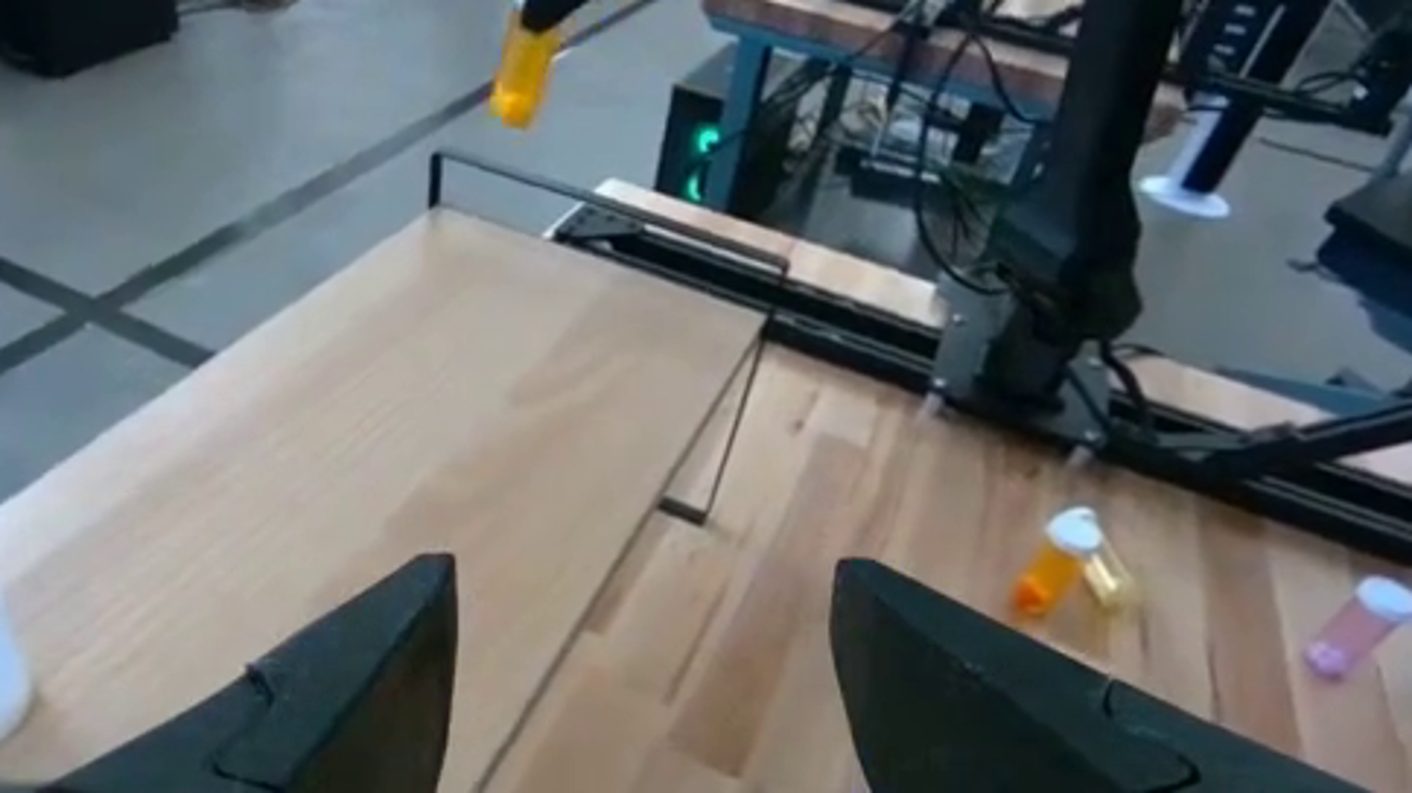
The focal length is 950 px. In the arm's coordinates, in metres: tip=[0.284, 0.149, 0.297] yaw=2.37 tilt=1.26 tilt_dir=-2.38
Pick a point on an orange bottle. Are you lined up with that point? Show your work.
Orange bottle: pixel (520, 71)
Going straight down, the gripper lands: below the picture
Gap right in the picture ≈ -0.032 m
Gap up in the picture ≈ 0.354 m
Picture right, in the arm's axes = (cos(yaw), sin(yaw)) = (cos(2.37), sin(2.37)) = (-0.717, 0.697)
Picture up, in the arm's axes = (-sin(yaw), cos(yaw)) = (-0.697, -0.717)
Move = gap right × picture right + gap up × picture up = -0.032 × (-0.717, 0.697) + 0.354 × (-0.697, -0.717) = (-0.224, -0.276) m
Goal = tip + move = (0.284, 0.149) + (-0.224, -0.276) = (0.060, -0.127) m
Distance to move = √((-0.224)² + (-0.276)²) = 0.355 m
Lined up (within 0.02 m)? 0.355 ≥ 0.02, so no
